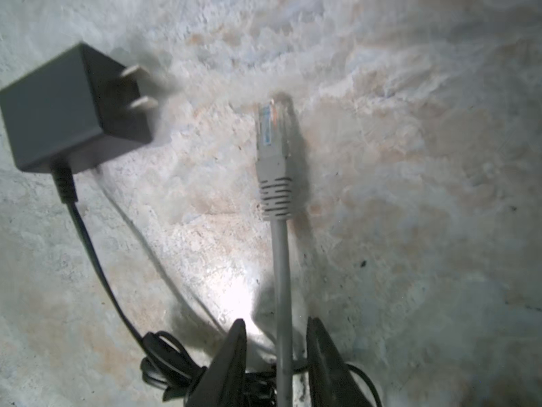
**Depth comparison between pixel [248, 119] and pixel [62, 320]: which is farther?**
Pixel [62, 320]

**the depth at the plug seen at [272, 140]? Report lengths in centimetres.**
About 8.7 centimeters

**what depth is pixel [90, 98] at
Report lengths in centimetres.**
About 8.8 centimeters

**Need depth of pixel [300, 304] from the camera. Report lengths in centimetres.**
About 9.9 centimeters

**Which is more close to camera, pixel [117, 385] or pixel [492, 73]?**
Pixel [492, 73]

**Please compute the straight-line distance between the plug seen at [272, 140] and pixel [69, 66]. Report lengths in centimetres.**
About 8.3 centimeters

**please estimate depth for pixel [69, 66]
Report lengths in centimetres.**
About 8.9 centimeters

